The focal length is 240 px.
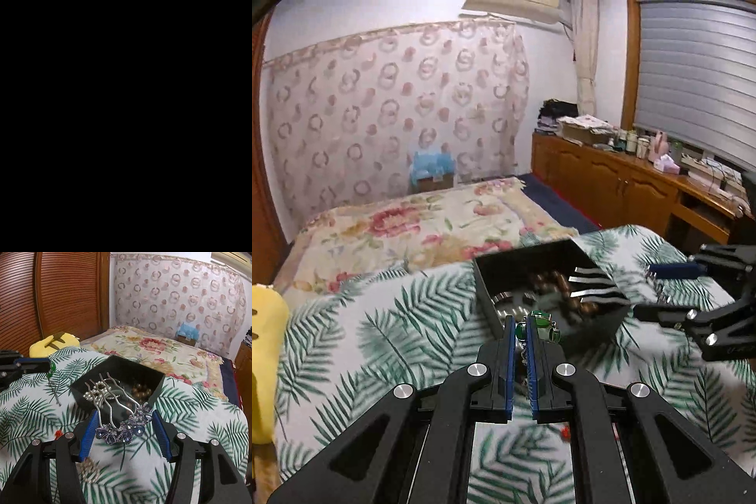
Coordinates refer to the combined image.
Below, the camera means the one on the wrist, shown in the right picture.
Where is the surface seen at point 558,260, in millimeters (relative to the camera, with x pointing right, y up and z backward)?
(70, -10, -302)

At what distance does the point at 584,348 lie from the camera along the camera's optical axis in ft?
0.705

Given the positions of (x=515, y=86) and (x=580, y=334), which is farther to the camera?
(x=515, y=86)

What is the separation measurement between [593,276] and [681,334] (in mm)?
149

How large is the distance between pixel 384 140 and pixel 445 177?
2.048ft

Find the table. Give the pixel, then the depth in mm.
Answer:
(374, 334), 235 mm

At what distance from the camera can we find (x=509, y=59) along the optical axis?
1.588 meters

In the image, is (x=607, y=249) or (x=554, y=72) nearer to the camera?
(x=607, y=249)

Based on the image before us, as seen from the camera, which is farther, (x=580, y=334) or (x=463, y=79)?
(x=463, y=79)

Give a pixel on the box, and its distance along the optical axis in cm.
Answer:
(599,330), 20.1 cm

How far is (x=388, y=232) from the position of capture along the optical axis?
0.972 m

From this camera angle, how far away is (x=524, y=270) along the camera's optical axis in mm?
290

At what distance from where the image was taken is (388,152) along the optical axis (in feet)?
5.497

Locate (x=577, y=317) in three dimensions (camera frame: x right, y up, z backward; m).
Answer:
(0.082, -0.072, -0.251)

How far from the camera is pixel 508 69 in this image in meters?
1.647

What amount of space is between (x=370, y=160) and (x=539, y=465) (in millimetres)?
2088

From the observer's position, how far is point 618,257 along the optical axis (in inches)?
14.15

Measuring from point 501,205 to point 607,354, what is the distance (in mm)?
1043

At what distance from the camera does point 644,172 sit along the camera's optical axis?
3.902 ft
